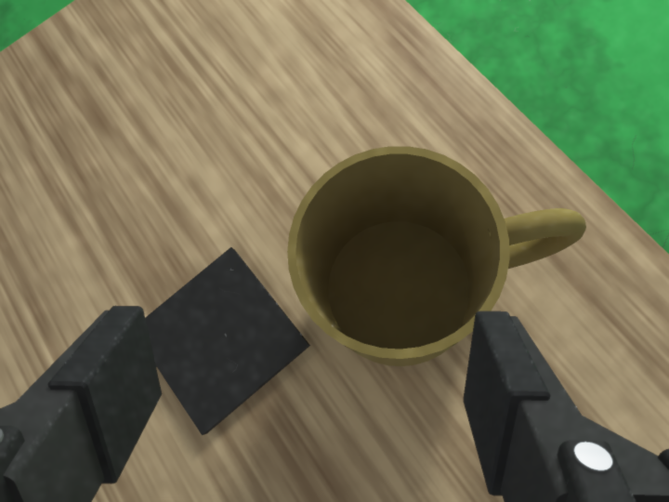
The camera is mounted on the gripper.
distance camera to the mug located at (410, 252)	9.2 in
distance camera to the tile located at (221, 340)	9.2 in
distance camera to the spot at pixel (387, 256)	9.3 in
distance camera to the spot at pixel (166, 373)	9.2 in
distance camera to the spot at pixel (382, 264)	9.3 in
